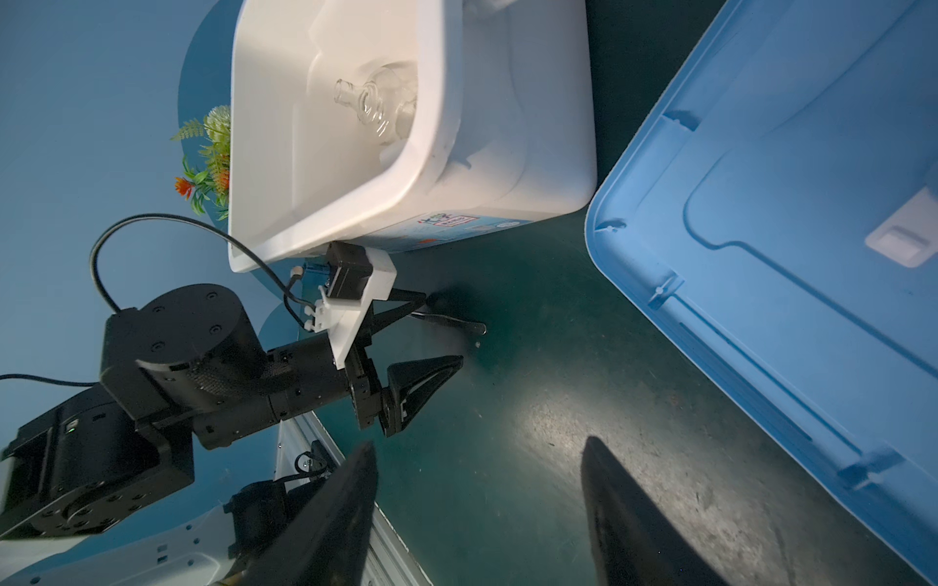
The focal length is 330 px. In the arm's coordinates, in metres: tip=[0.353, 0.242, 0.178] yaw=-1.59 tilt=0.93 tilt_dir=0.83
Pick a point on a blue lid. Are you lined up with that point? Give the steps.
Blue lid: pixel (763, 214)
Where the gripper would land, going straight down: (650, 369)
Gap right in the image ≈ 0.060 m
Gap up in the image ≈ 0.083 m
Image right, in the arm's axes = (cos(yaw), sin(yaw)) = (cos(-1.59), sin(-1.59)) = (-0.019, -1.000)
Image up, in the arm's axes = (-sin(yaw), cos(yaw)) = (1.000, -0.019)
Move = gap right × image right + gap up × image up = 0.060 × (-0.019, -1.000) + 0.083 × (1.000, -0.019) = (0.082, -0.062) m
Goal = tip + move = (0.353, 0.242) + (0.082, -0.062) = (0.435, 0.180) m
Length of the move = √(0.082² + (-0.062)²) = 0.103 m
Lined up (within 0.02 m)? 0.103 ≥ 0.02, so no
